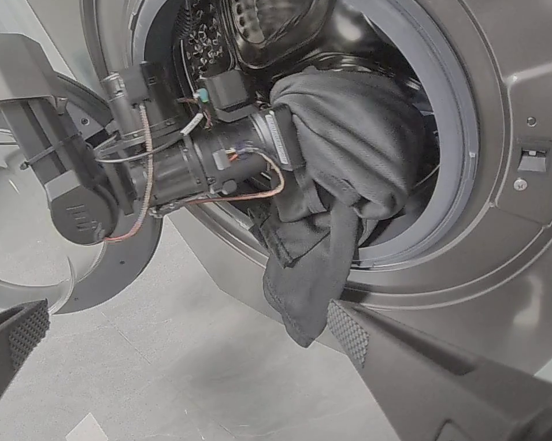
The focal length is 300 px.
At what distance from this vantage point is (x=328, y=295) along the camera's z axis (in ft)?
1.039

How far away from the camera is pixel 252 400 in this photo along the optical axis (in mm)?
552

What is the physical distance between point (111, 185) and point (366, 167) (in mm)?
197

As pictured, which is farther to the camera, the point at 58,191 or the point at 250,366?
the point at 250,366

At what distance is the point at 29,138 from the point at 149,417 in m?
0.623

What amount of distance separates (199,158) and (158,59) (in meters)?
0.127

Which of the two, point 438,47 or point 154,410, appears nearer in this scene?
point 438,47

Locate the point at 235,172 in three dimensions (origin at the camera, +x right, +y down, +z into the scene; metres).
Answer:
(-0.031, -0.037, 0.237)

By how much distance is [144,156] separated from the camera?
8.15 inches

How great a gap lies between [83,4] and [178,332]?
0.699 m

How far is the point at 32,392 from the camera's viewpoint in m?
0.627

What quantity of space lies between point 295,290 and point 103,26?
348mm

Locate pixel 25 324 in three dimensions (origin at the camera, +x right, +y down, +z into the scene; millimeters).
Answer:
(-70, 35, 69)

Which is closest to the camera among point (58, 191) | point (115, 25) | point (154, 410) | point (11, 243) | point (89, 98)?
point (58, 191)

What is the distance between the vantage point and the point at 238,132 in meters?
0.233

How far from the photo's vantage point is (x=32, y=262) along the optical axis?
0.388 meters

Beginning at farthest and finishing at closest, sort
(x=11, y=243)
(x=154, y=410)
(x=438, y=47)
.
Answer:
(x=154, y=410), (x=11, y=243), (x=438, y=47)

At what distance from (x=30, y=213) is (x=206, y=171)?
12.29 inches

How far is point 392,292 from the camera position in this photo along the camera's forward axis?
1.074 feet

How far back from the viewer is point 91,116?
0.955ft

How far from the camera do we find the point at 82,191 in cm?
19.3

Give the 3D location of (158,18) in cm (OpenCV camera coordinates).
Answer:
(-8.8, -16.4, 19.5)
